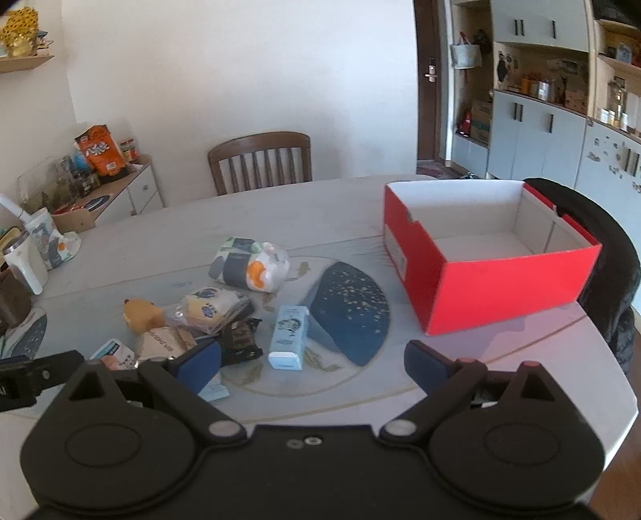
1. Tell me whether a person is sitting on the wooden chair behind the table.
No, the chair is empty.
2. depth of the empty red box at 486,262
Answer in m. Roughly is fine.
0.26
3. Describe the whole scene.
A pale table holds an open red box with a white interior and a cluster of small packaged items. A wooden chair stands behind it against a white wall, with light-coloured cabinets and shelves on the right and a small counter on the left. Black gripper parts fill the bottom of the view.
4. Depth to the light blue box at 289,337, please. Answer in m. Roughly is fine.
0.31
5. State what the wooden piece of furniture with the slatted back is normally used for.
It is a chair, normally used for sitting on.
